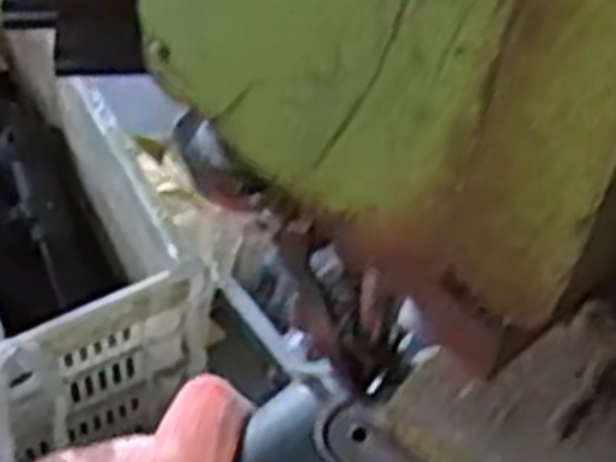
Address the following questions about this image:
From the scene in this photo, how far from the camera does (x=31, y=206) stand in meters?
1.40

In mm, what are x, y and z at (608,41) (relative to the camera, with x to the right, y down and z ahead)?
(33, -21, 136)

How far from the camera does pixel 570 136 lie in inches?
5.90

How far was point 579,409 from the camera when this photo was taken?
0.22 m

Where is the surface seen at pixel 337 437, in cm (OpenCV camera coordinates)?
(0.9, 6.2, 36.2)

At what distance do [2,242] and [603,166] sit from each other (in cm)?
131.3

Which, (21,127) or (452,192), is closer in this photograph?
(452,192)

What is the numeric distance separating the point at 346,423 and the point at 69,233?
3.515 ft

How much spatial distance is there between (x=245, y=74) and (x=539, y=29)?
0.07 m

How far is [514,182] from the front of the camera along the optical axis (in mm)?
165

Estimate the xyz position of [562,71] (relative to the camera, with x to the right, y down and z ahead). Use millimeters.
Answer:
(30, -19, 144)

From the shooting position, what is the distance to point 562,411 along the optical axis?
0.723 feet

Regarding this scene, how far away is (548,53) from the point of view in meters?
0.14

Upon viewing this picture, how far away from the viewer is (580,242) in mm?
161

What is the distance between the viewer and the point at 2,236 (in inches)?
55.08

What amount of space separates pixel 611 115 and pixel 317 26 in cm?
5.3

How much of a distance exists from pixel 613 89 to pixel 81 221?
1.29m

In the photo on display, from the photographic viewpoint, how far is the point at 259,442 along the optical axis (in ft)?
1.20

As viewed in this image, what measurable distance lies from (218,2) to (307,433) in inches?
7.56

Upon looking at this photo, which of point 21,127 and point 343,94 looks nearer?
point 343,94
